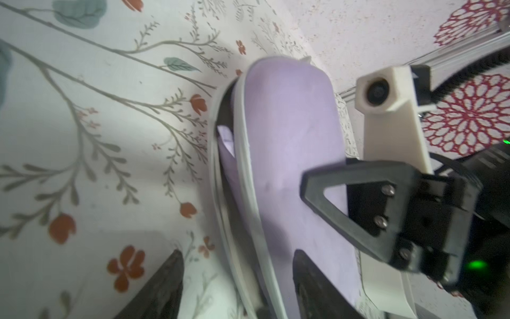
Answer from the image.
What's the distance between the gripper's fingertips and the lilac fabric @ (224, 140)?
Answer: 6.3 cm
How far am I from the lilac sleeve @ (289, 166), measured at the fingertips?
Answer: 5.4 cm
